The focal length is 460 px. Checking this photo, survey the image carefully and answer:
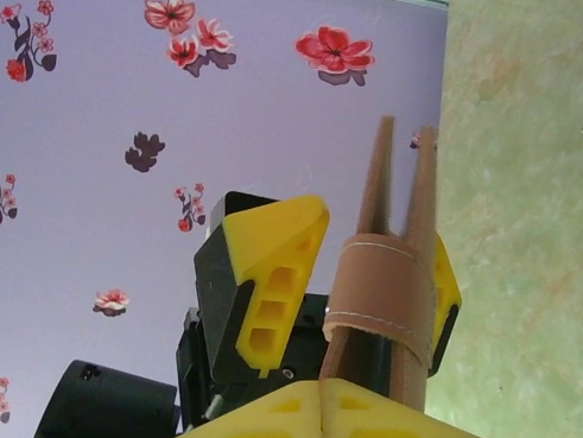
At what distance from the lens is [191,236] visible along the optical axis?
650 mm

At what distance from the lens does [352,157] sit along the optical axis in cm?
68.7

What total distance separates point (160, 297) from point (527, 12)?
55.3 centimetres

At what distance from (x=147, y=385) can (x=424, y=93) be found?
1.984ft

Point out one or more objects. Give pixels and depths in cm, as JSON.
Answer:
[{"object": "holder", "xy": [380, 292], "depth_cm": 10.2}]

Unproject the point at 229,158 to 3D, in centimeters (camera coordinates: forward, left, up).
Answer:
(66.5, 8.7, 8.6)

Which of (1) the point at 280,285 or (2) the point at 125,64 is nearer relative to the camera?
(1) the point at 280,285

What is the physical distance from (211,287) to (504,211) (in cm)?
37.1

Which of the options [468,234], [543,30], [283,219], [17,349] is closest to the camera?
[283,219]

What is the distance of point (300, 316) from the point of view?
0.224 m

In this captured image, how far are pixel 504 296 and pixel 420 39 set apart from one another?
0.445 m

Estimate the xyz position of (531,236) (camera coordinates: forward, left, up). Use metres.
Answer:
(0.405, -0.216, -0.016)

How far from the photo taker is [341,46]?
2.274ft

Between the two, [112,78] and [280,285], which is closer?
[280,285]

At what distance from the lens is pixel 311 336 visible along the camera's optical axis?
0.217 meters

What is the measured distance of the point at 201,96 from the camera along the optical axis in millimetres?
665

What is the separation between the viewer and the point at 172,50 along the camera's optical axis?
663 mm

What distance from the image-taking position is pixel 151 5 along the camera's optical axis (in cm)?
66.3
